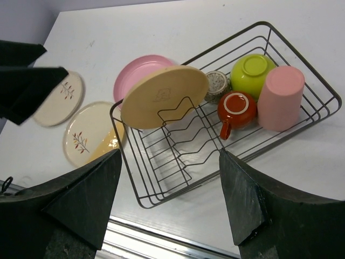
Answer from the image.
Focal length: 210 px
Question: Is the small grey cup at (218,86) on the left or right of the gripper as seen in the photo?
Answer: right

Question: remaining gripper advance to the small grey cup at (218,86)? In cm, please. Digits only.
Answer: 30.3

